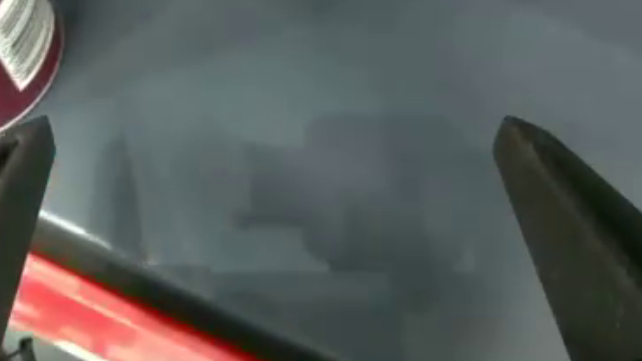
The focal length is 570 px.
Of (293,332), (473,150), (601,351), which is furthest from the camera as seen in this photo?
(473,150)

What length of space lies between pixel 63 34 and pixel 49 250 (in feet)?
0.230

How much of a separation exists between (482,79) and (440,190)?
0.045 m

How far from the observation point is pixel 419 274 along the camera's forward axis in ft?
0.592

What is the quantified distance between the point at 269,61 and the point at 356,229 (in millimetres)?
61

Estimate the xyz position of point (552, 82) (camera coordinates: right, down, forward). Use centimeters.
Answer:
(7.9, -3.4, 21.5)

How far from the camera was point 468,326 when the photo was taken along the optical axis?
0.179 metres

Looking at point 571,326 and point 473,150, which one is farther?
point 473,150

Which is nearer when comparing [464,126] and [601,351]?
[601,351]

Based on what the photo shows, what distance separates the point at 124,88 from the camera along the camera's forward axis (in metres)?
0.174

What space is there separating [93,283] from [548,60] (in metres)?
0.172

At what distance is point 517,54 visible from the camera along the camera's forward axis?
215 millimetres

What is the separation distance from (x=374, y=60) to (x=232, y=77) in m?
0.049

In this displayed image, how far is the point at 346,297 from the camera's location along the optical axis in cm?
17.2

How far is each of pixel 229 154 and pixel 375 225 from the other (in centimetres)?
5.0

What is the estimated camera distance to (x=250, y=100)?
0.602 ft

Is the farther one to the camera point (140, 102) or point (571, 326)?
point (140, 102)

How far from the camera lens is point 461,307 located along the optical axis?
0.181 metres

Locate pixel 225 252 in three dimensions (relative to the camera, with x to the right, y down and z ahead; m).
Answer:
(-0.028, 0.021, 0.166)

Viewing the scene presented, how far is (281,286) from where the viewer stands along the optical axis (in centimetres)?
16.8

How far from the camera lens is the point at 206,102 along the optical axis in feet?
0.589

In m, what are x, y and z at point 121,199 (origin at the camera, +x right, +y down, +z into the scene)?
(-0.059, 0.006, 0.163)

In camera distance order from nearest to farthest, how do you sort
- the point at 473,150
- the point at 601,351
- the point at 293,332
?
1. the point at 601,351
2. the point at 293,332
3. the point at 473,150
